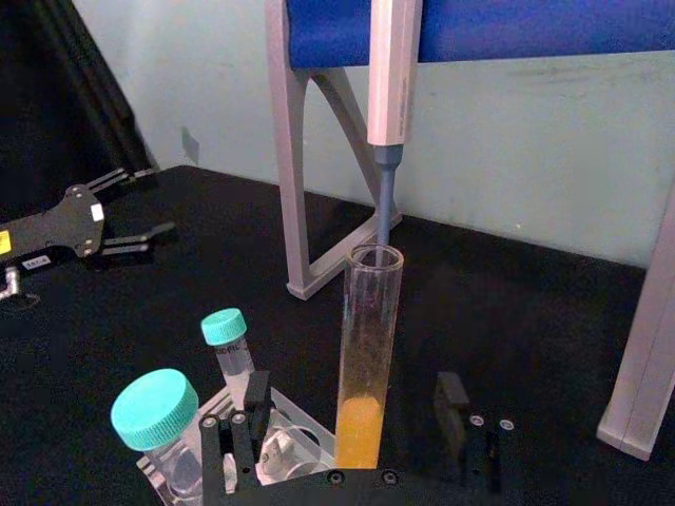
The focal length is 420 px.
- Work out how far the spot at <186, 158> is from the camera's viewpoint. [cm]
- 84.4 cm
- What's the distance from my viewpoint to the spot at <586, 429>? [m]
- 0.251 m
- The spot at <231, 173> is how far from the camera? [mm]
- 751 mm
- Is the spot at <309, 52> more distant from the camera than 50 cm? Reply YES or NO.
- NO
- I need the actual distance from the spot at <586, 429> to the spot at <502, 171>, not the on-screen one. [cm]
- 23.4 cm
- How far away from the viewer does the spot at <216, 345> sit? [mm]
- 211 mm
